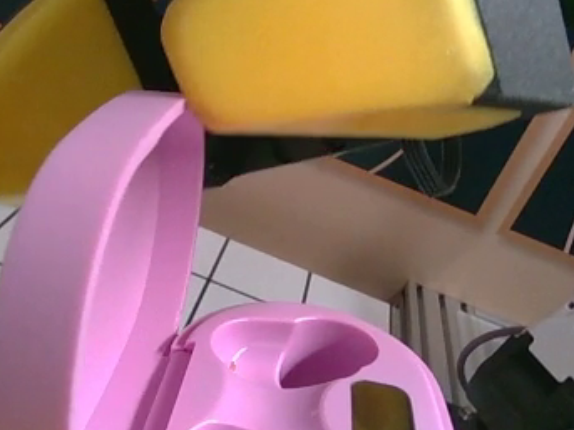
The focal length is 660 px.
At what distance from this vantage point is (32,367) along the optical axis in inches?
2.36

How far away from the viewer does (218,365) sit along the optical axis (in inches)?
3.45

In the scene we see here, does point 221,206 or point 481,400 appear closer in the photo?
point 481,400

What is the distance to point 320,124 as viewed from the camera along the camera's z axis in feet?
0.285

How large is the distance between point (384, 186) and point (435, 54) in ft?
2.289

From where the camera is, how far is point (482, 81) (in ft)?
0.271

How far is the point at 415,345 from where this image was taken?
0.702 m

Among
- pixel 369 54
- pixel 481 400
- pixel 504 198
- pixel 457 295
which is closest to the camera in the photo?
pixel 369 54

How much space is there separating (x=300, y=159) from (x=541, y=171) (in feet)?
2.071

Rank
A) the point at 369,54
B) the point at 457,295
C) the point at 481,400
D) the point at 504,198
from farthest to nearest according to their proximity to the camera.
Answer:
the point at 457,295 → the point at 504,198 → the point at 481,400 → the point at 369,54

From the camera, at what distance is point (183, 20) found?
7.8cm

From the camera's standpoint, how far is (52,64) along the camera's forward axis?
14.3 cm

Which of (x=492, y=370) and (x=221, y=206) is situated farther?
(x=221, y=206)

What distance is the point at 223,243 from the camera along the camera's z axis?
736 mm

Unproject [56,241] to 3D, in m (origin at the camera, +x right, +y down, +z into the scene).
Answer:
(-0.022, 0.003, 0.063)

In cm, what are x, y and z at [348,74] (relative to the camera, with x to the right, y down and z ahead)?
(0.7, -1.7, 8.1)

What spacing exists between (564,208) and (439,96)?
2.410 ft

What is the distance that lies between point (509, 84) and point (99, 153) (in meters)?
0.052

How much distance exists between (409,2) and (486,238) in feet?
2.424

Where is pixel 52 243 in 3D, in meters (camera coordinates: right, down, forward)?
(-0.022, 0.003, 0.062)

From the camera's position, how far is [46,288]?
0.061 metres
